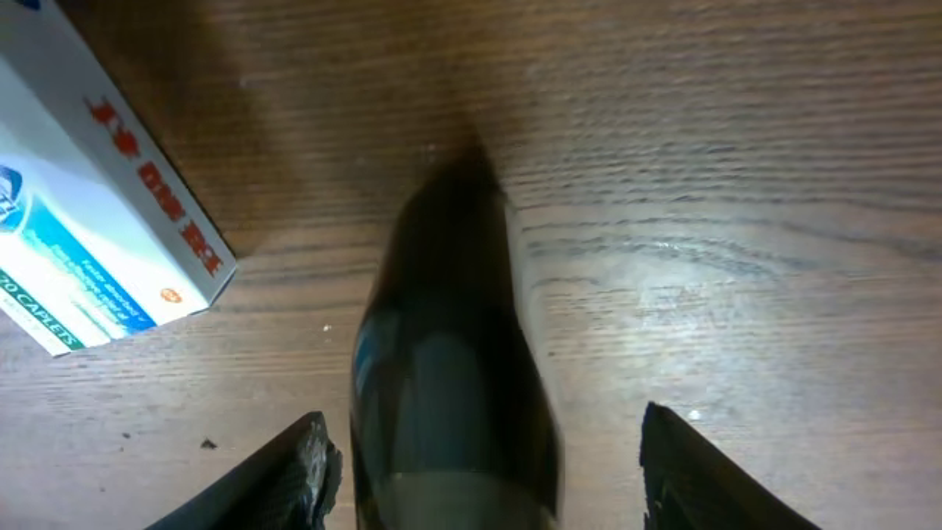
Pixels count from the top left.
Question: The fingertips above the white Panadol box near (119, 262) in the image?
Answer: no

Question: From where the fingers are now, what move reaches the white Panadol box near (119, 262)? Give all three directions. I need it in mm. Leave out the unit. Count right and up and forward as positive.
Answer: -81, 25, 28

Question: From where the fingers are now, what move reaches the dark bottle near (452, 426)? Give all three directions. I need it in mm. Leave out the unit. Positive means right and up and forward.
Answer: -2, 21, -19

